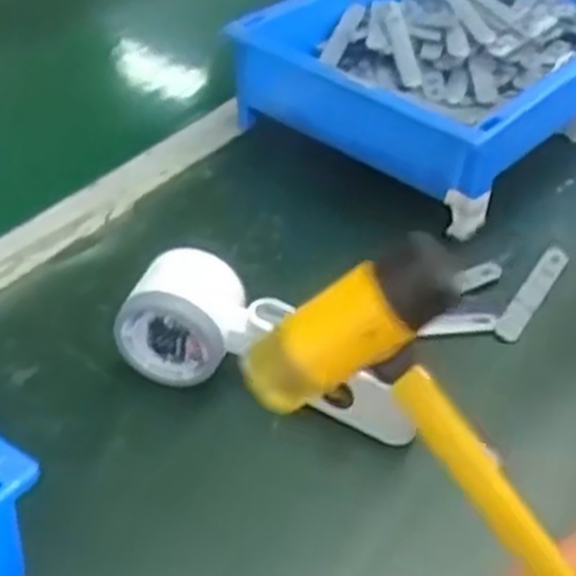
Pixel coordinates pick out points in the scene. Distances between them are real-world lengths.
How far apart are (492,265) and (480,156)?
0.069m

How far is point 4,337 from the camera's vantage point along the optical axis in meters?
0.524

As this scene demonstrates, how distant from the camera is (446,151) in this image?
0.573 m

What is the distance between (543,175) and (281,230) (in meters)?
0.213

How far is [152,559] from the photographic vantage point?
430 millimetres

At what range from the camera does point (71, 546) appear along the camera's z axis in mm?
430

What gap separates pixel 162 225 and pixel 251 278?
0.069 meters

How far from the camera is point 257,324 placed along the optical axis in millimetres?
483

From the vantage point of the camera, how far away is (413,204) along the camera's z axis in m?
0.616

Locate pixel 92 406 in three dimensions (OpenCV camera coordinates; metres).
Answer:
(-0.103, 0.063, 0.493)

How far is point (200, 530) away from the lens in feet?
1.451

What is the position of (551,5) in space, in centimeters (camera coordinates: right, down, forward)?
(20.7, -22.1, 73.2)

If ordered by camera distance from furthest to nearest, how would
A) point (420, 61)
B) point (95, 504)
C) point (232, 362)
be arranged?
point (420, 61), point (232, 362), point (95, 504)

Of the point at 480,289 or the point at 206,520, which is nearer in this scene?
the point at 206,520

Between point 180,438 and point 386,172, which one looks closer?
point 180,438

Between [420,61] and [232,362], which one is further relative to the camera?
[420,61]

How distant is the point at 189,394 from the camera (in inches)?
19.65

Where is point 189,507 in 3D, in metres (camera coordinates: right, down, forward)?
(-0.048, 0.107, 0.450)

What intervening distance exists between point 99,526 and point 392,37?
0.428m

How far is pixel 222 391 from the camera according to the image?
498mm

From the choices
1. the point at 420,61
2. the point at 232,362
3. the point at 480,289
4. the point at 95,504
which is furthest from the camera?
the point at 420,61

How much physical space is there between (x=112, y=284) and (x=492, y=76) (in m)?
0.311

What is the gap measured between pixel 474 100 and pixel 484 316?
0.181 meters
